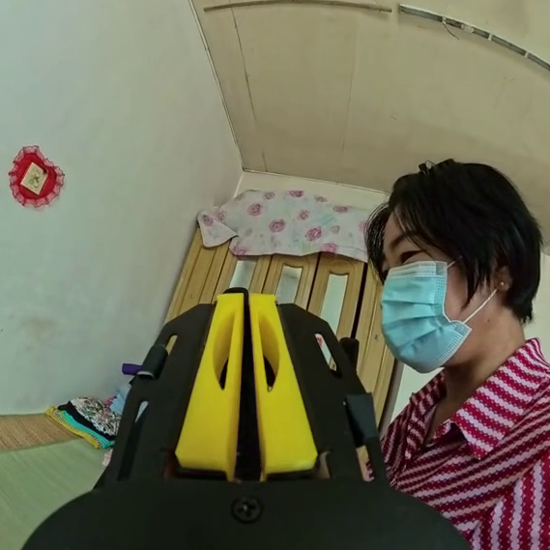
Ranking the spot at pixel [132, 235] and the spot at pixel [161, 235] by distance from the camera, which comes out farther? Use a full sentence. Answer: Of the spot at pixel [132, 235] and the spot at pixel [161, 235], the one sitting further away is the spot at pixel [161, 235].
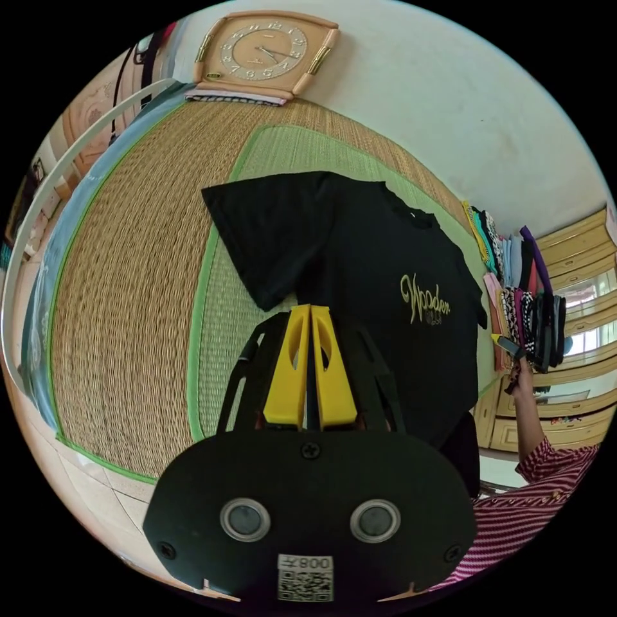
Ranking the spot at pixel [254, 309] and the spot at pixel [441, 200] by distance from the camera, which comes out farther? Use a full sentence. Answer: Of the spot at pixel [254, 309] and the spot at pixel [441, 200], the one sitting further away is the spot at pixel [441, 200].
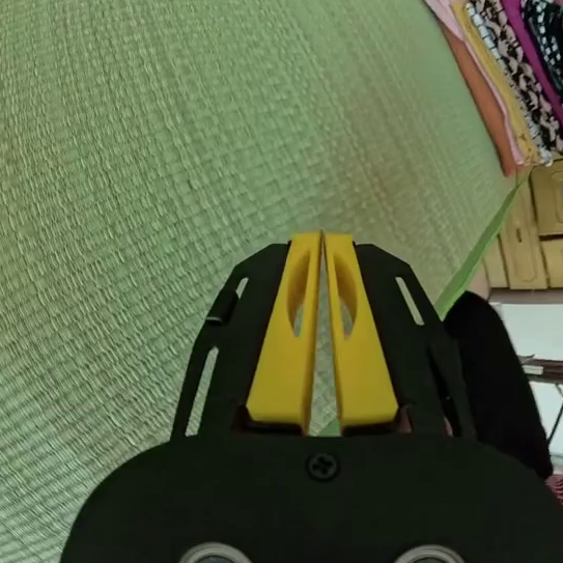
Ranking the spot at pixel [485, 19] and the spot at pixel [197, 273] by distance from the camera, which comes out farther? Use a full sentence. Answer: Of the spot at pixel [485, 19] and the spot at pixel [197, 273], the one sitting further away is the spot at pixel [485, 19].
